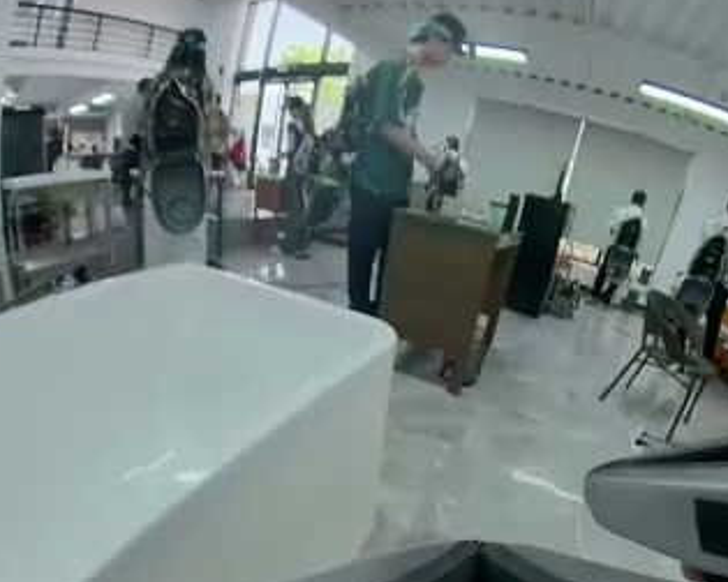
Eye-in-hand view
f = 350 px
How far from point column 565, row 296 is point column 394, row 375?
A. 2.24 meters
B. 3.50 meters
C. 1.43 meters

A.

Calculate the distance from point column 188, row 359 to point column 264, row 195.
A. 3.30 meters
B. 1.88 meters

A.

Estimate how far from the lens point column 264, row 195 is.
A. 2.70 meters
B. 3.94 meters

B.

